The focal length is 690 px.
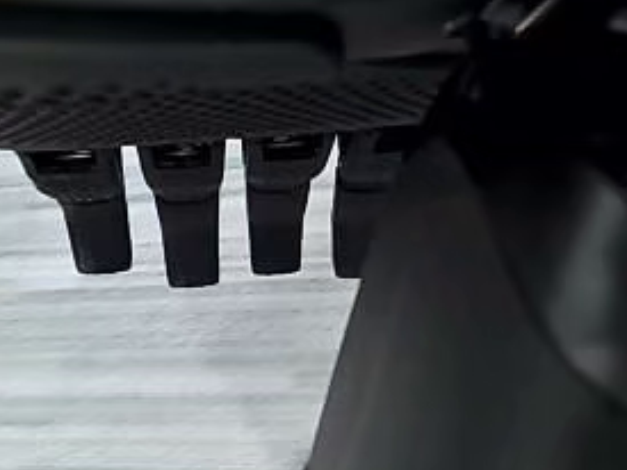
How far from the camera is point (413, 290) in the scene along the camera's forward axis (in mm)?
70

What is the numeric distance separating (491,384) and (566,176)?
0.061 feet

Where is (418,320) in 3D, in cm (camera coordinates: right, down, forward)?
(1.0, 0.8, 6.9)

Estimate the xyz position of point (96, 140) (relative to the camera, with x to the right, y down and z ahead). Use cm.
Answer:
(-2.8, -1.2, 8.7)

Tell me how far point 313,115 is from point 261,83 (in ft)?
0.043

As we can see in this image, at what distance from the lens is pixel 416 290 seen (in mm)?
69

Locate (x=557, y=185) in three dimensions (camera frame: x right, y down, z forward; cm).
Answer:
(1.9, -0.4, 5.6)

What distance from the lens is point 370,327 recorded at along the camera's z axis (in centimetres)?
7.9

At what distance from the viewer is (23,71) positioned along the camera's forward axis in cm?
6.3

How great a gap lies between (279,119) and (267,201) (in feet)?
0.182

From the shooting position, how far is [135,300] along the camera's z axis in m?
0.683

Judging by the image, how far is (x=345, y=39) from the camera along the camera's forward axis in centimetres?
6.2

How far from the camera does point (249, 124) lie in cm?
8.3

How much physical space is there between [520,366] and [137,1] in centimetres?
4.4

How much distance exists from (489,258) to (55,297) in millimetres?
701

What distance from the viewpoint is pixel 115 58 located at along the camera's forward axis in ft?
0.202

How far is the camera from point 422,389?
0.227ft
